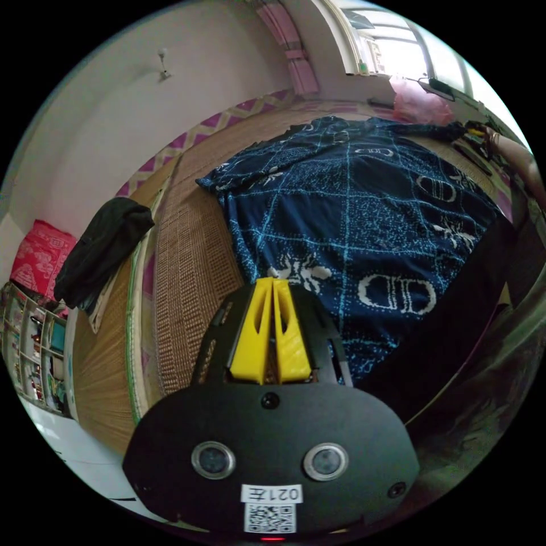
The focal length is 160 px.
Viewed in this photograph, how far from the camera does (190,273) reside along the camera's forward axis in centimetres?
30.8

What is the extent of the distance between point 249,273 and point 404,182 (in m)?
0.365

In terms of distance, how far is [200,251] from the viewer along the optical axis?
0.329 metres

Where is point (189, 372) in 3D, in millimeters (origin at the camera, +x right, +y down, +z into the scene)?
(-137, 149, 205)

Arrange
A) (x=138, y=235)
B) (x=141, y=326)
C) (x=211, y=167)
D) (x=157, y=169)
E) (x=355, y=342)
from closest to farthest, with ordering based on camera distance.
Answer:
1. (x=355, y=342)
2. (x=141, y=326)
3. (x=138, y=235)
4. (x=211, y=167)
5. (x=157, y=169)

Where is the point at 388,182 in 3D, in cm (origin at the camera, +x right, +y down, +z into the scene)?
(23.2, -19.8, 24.8)

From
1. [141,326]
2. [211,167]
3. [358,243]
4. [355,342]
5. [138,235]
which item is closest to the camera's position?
[355,342]

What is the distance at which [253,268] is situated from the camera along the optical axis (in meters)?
0.246

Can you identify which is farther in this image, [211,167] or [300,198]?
[211,167]

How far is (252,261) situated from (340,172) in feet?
0.886

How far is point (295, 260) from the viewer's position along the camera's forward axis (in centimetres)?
24.1

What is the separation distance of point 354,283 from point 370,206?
6.29 inches

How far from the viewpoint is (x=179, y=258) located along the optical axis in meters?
0.344

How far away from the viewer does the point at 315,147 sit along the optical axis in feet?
1.242

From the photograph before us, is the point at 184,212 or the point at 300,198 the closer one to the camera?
the point at 300,198

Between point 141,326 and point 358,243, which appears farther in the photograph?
point 141,326

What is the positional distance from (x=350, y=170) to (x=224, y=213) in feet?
0.995

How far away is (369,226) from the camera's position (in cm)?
22.7

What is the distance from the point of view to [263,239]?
0.274 meters

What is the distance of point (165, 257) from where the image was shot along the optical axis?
14.28 inches

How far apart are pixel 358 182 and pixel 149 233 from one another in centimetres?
70.4

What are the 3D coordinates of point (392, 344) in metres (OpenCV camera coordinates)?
(0.129, 0.073, 0.141)

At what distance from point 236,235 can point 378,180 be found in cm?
31.5
